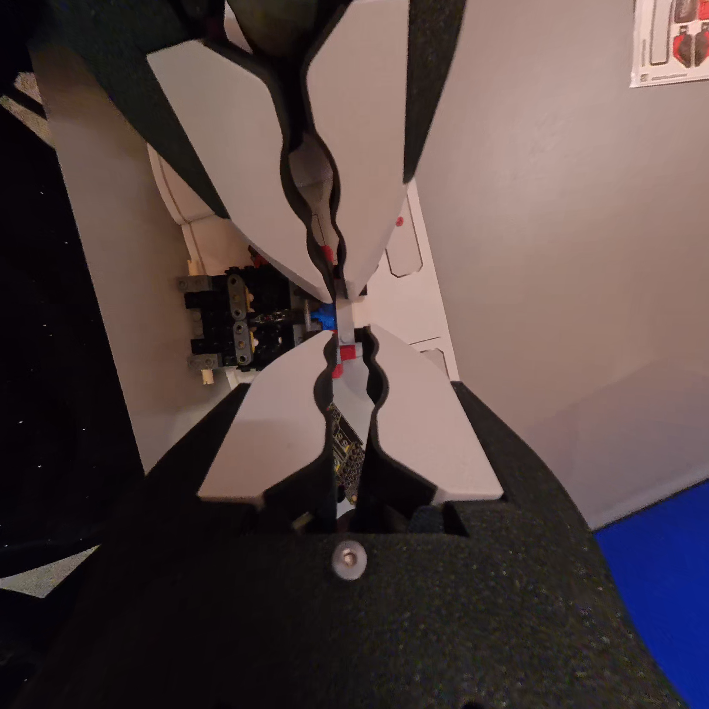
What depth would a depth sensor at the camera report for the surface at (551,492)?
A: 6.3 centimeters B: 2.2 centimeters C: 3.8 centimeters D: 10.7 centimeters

A

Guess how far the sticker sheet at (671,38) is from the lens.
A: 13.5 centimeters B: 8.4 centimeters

A

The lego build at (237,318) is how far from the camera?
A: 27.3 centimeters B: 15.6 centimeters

B

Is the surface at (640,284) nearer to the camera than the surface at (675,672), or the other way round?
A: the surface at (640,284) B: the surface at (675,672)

B

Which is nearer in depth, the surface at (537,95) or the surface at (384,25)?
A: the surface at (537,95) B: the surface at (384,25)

B

